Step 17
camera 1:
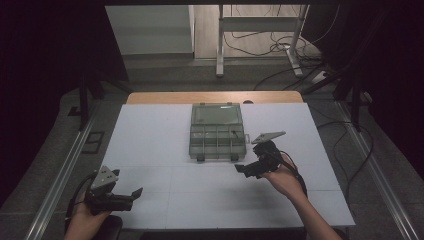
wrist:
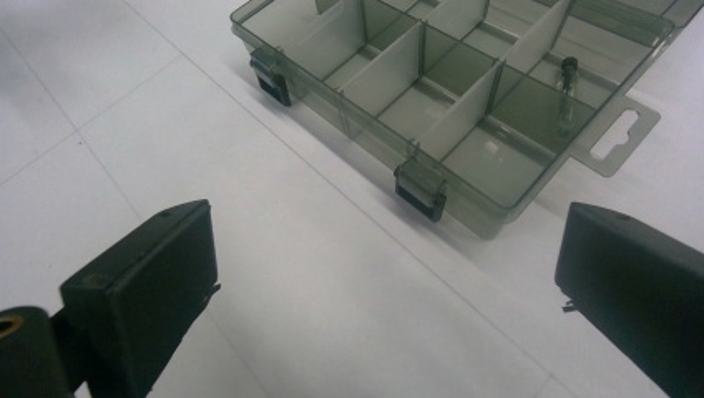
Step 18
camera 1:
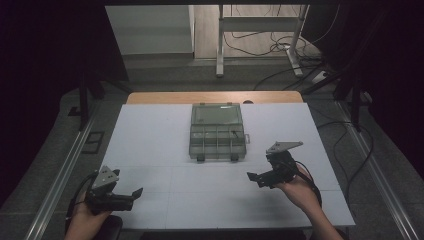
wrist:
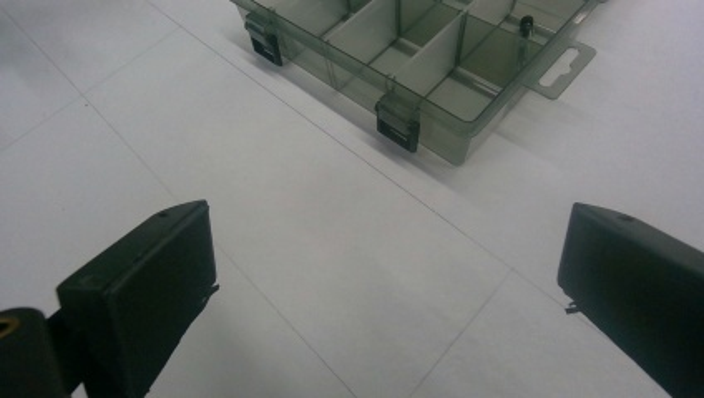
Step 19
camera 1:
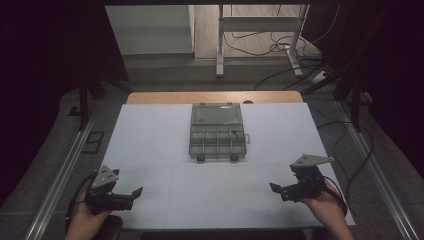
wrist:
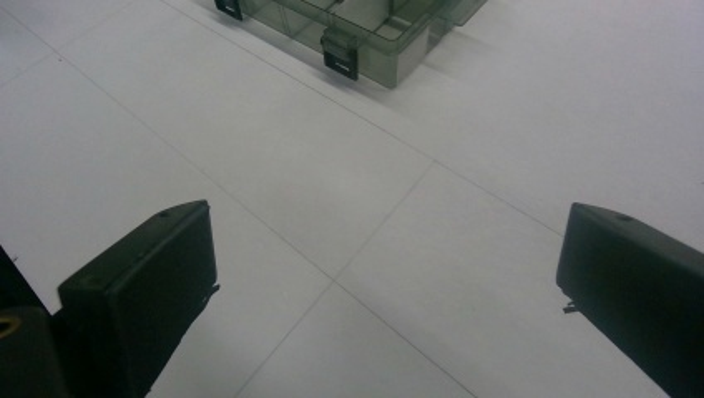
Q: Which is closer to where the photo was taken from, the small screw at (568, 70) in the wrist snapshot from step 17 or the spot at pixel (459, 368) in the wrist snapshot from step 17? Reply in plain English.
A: That would be the spot at pixel (459, 368) in the wrist snapshot from step 17.
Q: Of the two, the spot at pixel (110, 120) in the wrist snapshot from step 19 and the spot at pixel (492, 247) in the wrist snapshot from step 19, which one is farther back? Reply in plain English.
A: That's the spot at pixel (110, 120) in the wrist snapshot from step 19.
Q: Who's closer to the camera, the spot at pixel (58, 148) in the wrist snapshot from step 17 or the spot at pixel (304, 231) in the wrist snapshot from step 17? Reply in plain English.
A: I'd say the spot at pixel (304, 231) in the wrist snapshot from step 17.
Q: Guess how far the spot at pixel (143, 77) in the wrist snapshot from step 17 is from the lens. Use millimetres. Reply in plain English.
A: Somewhere near 265 millimetres.
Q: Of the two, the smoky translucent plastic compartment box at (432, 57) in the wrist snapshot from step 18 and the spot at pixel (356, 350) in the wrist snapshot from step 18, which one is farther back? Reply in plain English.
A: I think the smoky translucent plastic compartment box at (432, 57) in the wrist snapshot from step 18.
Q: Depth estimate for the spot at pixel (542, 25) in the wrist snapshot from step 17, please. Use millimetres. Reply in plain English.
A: About 183 millimetres from the camera.
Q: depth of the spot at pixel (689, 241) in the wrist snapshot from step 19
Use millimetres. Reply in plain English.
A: About 186 millimetres from the camera.
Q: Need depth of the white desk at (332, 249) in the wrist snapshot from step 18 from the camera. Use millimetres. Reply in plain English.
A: About 191 millimetres from the camera.
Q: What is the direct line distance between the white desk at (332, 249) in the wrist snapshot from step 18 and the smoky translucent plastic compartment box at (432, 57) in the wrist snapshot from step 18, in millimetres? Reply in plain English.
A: My estimate is 120 millimetres.
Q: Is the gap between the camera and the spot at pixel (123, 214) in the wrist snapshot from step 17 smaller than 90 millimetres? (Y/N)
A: N.
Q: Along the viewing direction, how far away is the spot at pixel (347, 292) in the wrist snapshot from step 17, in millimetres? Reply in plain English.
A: Its depth is about 176 millimetres.
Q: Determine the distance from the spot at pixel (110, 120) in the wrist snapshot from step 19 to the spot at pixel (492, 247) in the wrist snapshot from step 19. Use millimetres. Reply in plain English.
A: Approximately 267 millimetres.
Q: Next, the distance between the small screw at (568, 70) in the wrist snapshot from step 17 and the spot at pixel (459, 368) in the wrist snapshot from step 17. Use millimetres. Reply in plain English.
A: The distance is about 170 millimetres.
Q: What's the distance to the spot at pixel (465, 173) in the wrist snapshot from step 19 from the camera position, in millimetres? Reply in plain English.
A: I'd say 213 millimetres.
